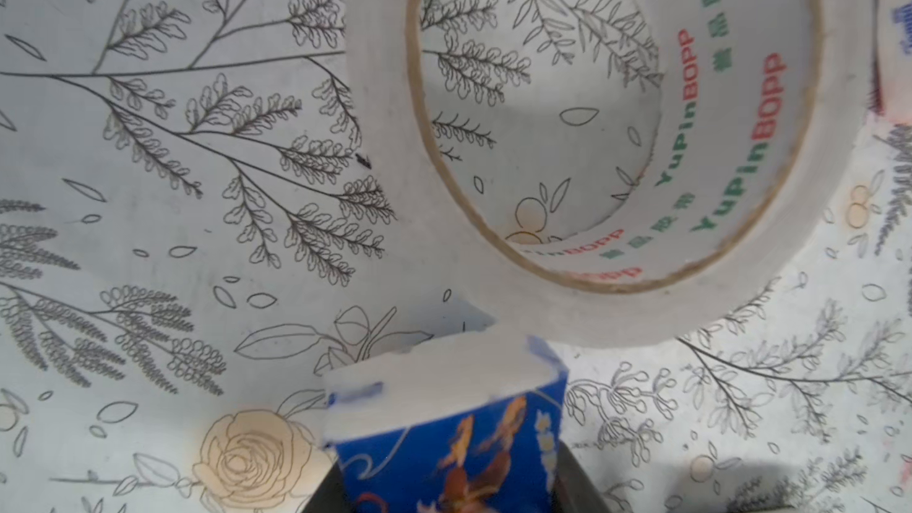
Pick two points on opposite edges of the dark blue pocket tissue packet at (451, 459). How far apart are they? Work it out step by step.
Actual size ≈ 3.8 cm
Edge pixels: (337, 459), (556, 459)
Apparent size = 556 - 337 = 219 px
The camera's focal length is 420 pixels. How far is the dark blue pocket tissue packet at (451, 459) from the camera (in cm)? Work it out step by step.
Distance from the camera = focal length · actual size / apparent size = 420 · 3.8 / 219 = 7.3 cm
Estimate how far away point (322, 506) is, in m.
0.072
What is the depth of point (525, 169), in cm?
11.6
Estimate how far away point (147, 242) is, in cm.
10.0
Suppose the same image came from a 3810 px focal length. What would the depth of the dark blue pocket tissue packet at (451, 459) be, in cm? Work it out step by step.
Distance from the camera = focal length · actual size / apparent size = 3810 · 3.8 / 219 = 66.1 cm
